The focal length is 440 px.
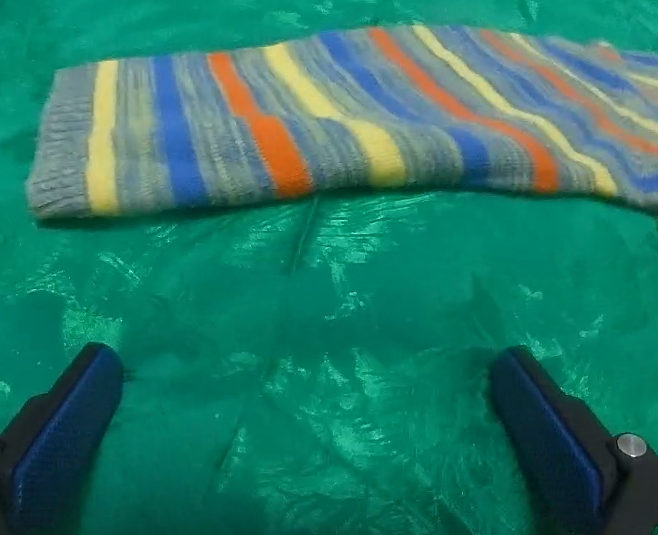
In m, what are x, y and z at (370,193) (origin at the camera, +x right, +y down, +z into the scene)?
(0.012, -0.022, 0.133)

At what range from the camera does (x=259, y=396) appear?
0.318ft

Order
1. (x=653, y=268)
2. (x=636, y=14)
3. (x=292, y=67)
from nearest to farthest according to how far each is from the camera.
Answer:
(x=653, y=268), (x=292, y=67), (x=636, y=14)

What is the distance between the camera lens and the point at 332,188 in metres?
0.130

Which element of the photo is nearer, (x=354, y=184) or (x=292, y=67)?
(x=354, y=184)

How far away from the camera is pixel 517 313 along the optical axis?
11.5 centimetres

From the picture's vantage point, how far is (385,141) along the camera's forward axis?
0.131 m

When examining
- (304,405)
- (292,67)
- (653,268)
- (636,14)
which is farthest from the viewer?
(636,14)

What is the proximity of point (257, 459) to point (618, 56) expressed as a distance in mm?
321

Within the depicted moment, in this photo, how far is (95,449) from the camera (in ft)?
0.273

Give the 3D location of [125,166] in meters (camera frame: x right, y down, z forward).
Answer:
(-0.062, -0.030, 0.124)

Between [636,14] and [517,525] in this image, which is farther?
[636,14]

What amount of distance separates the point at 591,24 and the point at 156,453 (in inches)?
15.59

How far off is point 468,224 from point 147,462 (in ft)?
0.353

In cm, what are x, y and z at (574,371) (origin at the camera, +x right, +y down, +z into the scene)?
(6.7, 2.9, 10.6)

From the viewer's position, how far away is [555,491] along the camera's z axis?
7.4 cm

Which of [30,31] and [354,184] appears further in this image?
[30,31]

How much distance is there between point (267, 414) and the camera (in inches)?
3.73

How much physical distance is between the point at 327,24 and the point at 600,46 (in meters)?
0.192

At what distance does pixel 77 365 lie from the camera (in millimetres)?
85

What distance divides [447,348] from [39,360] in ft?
0.337

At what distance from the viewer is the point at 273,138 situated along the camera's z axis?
0.427 feet

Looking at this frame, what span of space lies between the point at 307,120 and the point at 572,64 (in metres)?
0.181
